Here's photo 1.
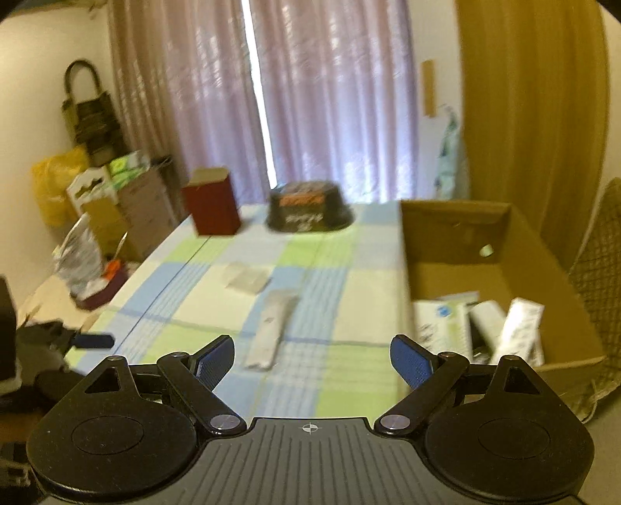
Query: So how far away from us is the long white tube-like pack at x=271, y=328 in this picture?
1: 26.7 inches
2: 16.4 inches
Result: 2: 16.4 inches
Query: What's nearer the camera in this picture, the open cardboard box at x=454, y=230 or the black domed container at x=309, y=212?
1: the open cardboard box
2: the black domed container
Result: 1: the open cardboard box
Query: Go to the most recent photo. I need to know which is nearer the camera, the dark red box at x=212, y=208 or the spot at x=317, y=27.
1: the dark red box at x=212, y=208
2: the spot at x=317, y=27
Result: 1: the dark red box at x=212, y=208
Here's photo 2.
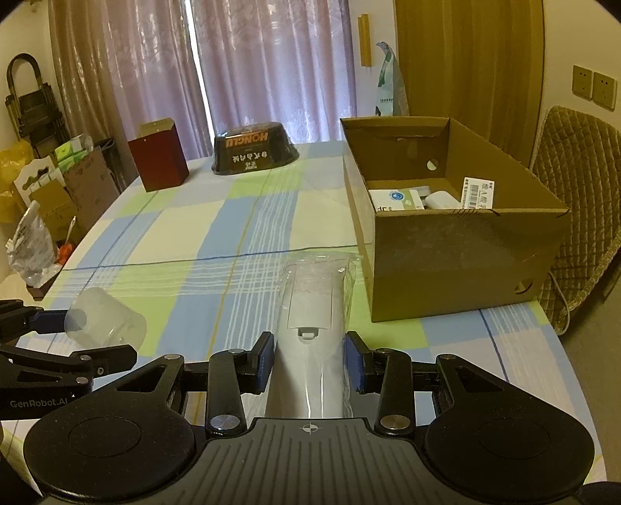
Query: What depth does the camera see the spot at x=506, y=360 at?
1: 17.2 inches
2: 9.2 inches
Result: 2: 9.2 inches
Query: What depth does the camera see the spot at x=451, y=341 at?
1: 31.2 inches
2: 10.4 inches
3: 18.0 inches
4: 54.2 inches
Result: 2: 10.4 inches
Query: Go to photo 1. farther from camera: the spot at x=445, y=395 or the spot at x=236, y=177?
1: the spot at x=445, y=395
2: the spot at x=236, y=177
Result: 2: the spot at x=236, y=177
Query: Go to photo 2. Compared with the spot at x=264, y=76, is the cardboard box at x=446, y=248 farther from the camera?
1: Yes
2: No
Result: 2: No
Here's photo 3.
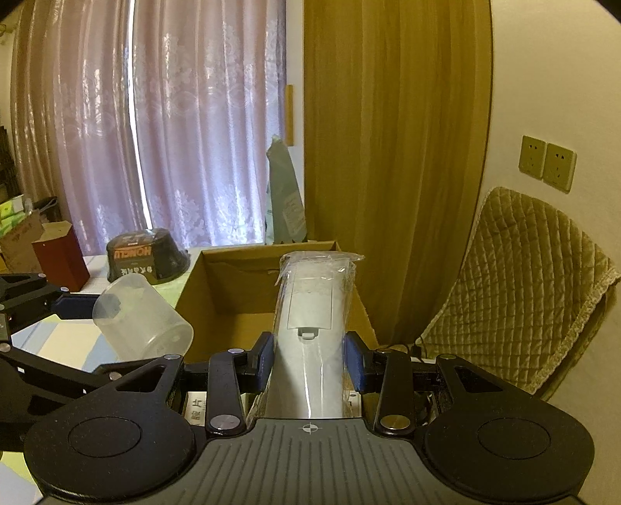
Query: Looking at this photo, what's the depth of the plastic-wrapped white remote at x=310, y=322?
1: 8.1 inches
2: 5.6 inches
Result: 2: 5.6 inches
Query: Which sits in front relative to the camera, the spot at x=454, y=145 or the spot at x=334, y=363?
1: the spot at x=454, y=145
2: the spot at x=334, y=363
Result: 2: the spot at x=334, y=363
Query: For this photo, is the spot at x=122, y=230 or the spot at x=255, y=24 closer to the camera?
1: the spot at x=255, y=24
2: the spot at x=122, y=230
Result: 1: the spot at x=255, y=24
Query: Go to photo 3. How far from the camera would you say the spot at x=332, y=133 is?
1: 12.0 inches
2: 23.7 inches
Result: 2: 23.7 inches
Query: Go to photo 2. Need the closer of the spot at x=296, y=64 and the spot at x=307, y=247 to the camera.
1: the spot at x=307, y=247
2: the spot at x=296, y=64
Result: 1: the spot at x=307, y=247
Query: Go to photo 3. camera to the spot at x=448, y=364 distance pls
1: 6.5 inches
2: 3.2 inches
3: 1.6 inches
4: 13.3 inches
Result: 2: 3.2 inches
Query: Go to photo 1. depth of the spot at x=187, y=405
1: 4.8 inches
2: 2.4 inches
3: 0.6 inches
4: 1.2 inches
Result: 2: 2.4 inches
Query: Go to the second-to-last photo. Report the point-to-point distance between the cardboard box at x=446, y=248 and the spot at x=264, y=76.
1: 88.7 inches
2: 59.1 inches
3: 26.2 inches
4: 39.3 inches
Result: 2: 59.1 inches
